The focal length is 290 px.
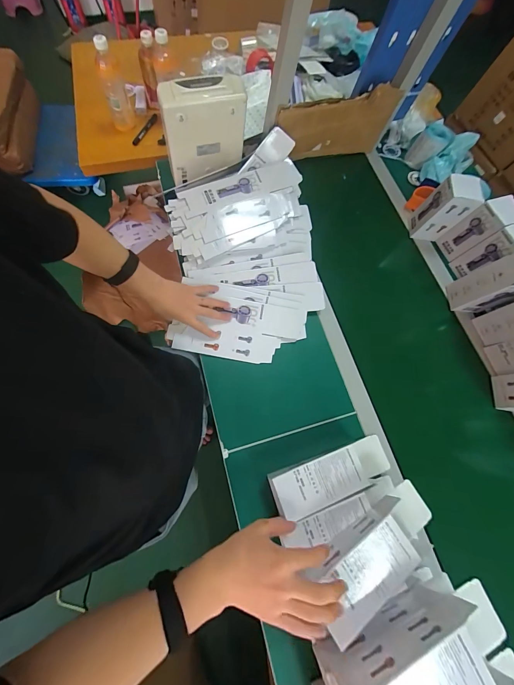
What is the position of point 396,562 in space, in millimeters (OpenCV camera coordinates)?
(195, 306, 480)

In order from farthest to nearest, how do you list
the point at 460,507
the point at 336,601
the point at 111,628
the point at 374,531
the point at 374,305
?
the point at 374,305 → the point at 460,507 → the point at 374,531 → the point at 336,601 → the point at 111,628

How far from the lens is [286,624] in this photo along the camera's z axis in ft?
1.389

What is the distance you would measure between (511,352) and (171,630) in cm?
79.3

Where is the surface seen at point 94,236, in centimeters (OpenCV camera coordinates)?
(-25.8, -17.1, 41.2)

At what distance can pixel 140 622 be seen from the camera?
0.369 metres

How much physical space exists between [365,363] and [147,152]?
924 mm

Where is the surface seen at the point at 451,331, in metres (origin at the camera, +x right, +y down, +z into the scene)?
(0.535, -0.045, 0.849)

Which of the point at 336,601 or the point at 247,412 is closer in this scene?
the point at 336,601

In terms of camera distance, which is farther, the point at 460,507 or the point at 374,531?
the point at 460,507

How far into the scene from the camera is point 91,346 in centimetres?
31.2

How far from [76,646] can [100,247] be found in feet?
1.593

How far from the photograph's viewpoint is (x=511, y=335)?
678 mm

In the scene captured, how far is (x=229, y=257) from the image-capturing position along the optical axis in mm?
650

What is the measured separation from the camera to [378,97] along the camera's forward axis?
64.3 centimetres

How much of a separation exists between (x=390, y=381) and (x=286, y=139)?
730 millimetres

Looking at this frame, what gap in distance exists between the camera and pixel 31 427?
0.279 meters

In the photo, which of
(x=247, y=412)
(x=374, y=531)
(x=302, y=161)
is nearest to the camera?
(x=374, y=531)

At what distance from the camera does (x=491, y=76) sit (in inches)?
42.16

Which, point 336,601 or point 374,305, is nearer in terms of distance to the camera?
point 336,601

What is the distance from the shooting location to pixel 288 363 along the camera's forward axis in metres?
0.673

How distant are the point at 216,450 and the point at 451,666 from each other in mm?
942

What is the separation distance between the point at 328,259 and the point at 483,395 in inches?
21.73
